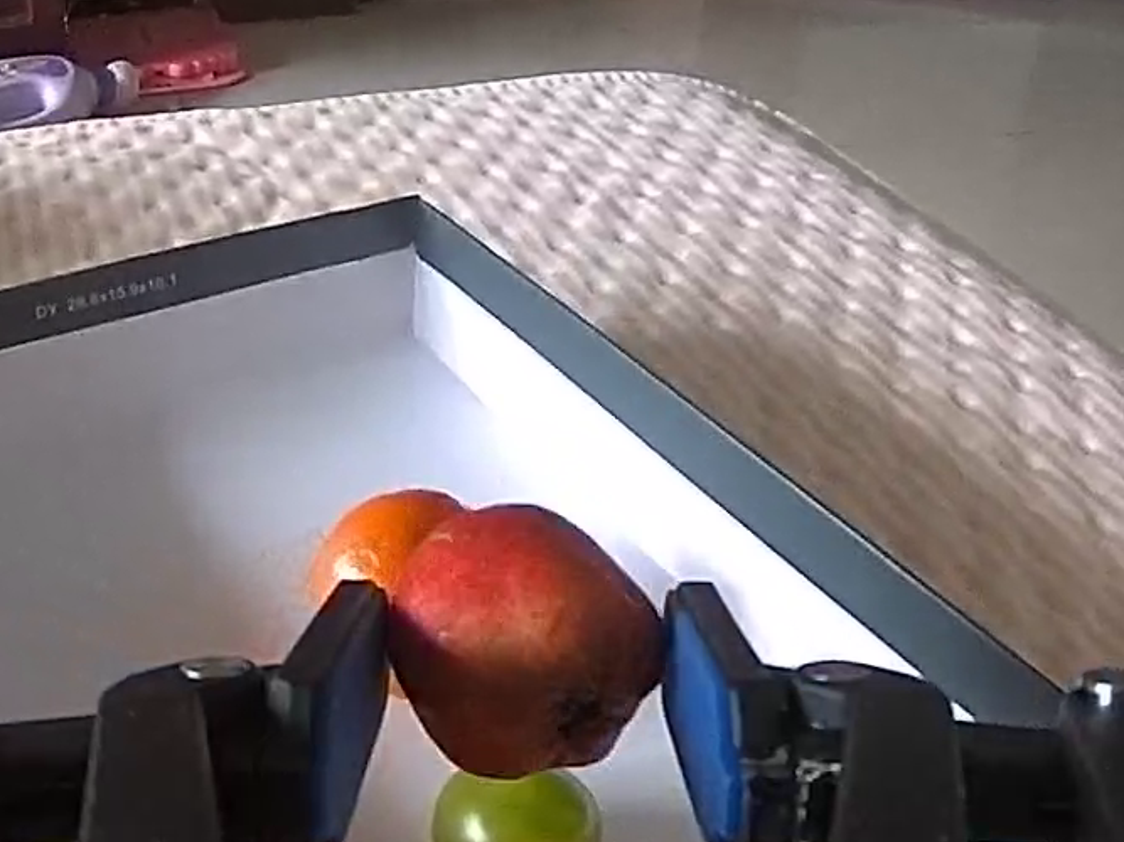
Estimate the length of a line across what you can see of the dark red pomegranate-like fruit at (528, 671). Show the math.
Physical span ≈ 3.3 cm
Edges: (515, 505), (537, 772)
Span in the image = sqrt((537 - 515)^2 + (772 - 505)^2) = 268 px
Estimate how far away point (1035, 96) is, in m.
2.255
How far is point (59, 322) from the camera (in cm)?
29.7
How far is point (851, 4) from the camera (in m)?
2.659
